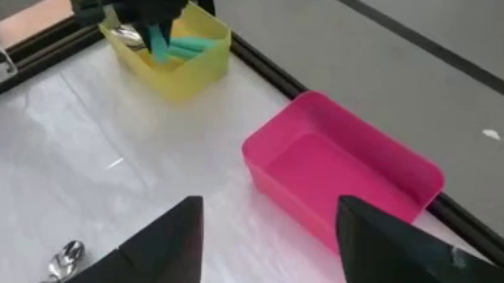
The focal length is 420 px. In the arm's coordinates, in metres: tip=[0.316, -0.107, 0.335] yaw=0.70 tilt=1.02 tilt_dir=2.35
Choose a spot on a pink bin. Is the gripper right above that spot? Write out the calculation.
Pink bin: pixel (320, 157)
Spot straight below the gripper: below the image
Offset right in the image ≈ 0.062 m
Offset up in the image ≈ 0.250 m
Image right, in the arm's axes = (cos(yaw), sin(yaw)) = (cos(0.70), sin(0.70)) = (0.765, 0.644)
Image up, in the arm's axes = (-sin(yaw), cos(yaw)) = (-0.644, 0.765)
Move = offset right × image right + offset up × image up = 0.062 × (0.765, 0.644) + 0.250 × (-0.644, 0.765) = (-0.114, 0.231) m
Target = tip + move = (0.316, -0.107) + (-0.114, 0.231) = (0.202, 0.124) m
Length of the move = √((-0.114)² + 0.231²) = 0.258 m
Lined up (within 0.02 m)? 0.258 ≥ 0.02, so no
